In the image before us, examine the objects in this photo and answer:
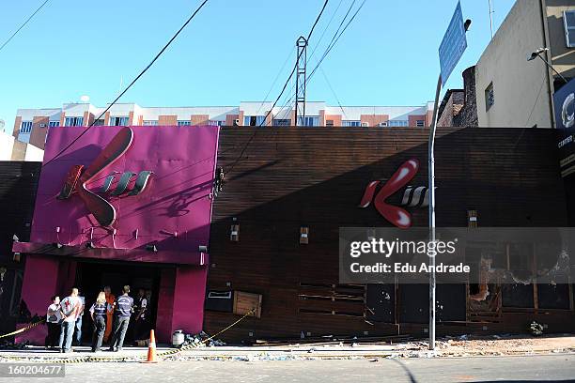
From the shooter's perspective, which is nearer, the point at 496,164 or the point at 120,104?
the point at 496,164

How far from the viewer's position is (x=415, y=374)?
8.95m

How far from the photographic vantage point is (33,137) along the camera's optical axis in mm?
67125

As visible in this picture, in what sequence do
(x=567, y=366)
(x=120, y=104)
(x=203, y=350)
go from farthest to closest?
1. (x=120, y=104)
2. (x=203, y=350)
3. (x=567, y=366)

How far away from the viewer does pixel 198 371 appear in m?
9.70

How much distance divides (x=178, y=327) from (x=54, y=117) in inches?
2478

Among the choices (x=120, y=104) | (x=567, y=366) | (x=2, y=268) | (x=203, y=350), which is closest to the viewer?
(x=567, y=366)

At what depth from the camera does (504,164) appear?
14.0m

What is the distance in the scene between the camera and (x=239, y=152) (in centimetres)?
1500

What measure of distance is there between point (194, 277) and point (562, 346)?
9.97 metres

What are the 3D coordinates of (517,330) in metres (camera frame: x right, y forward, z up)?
(6.44, 12.98, -3.91)

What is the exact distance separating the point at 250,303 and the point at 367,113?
173 ft

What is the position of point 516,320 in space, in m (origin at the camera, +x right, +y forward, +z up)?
(6.44, 13.04, -3.64)

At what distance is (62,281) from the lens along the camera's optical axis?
1499 centimetres

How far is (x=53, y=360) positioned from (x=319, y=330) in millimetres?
7006

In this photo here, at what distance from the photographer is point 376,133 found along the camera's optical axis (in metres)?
14.6

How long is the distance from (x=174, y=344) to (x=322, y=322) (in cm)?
433

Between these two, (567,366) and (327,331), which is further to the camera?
(327,331)

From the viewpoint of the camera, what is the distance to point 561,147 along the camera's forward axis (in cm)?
1377

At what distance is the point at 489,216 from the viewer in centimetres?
1369

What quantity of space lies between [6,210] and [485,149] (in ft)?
52.3

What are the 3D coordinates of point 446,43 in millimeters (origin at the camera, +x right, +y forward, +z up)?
(3195, 9297, 2969)

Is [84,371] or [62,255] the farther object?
[62,255]
